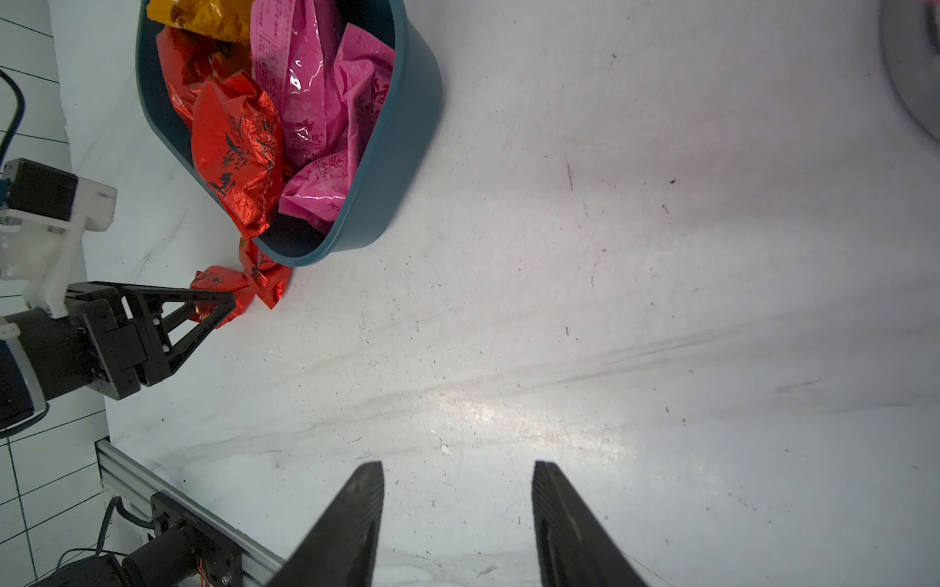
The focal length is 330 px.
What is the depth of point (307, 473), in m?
0.33
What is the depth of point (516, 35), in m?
0.19
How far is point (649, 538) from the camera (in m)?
0.19
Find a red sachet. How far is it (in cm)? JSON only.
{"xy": [236, 123], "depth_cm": 19.0}
